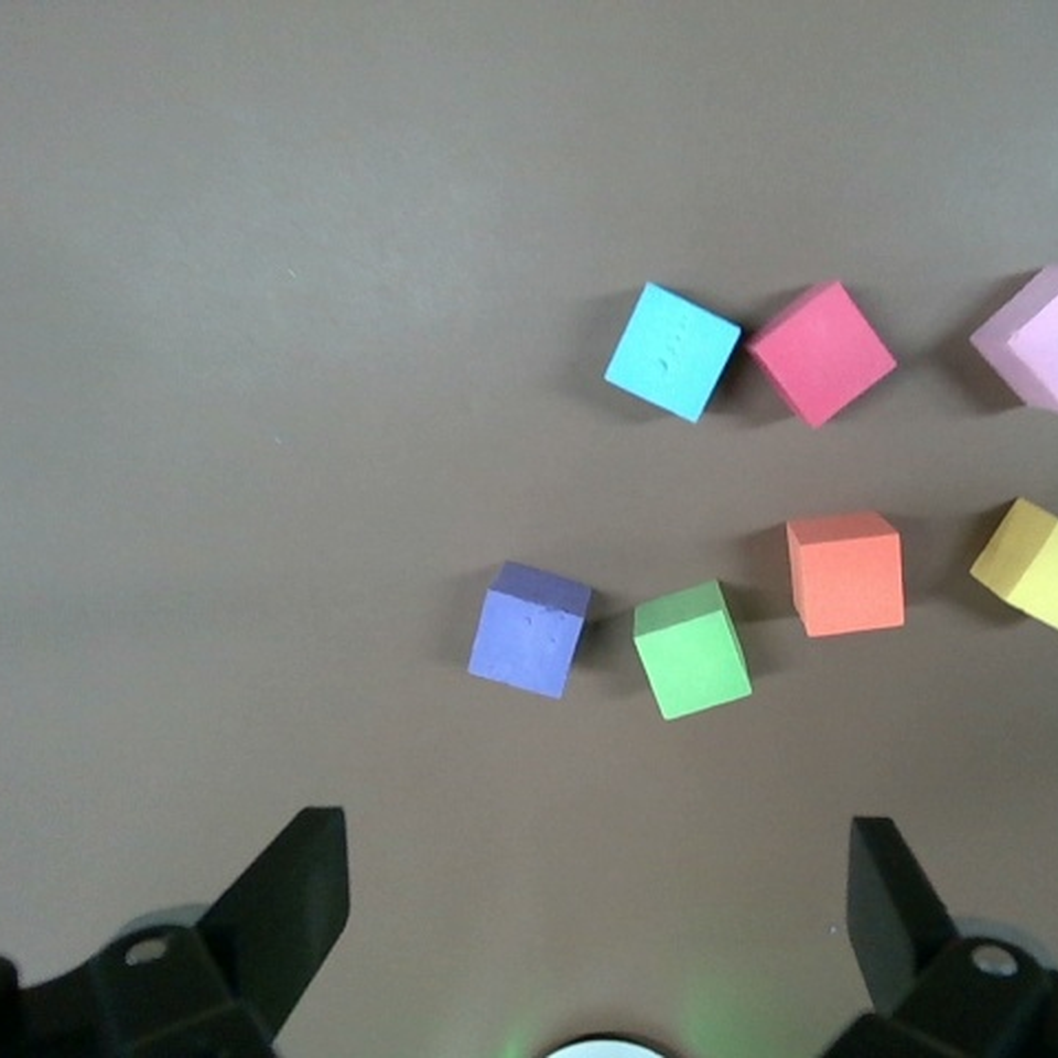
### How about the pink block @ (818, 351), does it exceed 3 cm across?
yes

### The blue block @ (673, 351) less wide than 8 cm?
yes

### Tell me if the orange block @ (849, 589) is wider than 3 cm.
yes

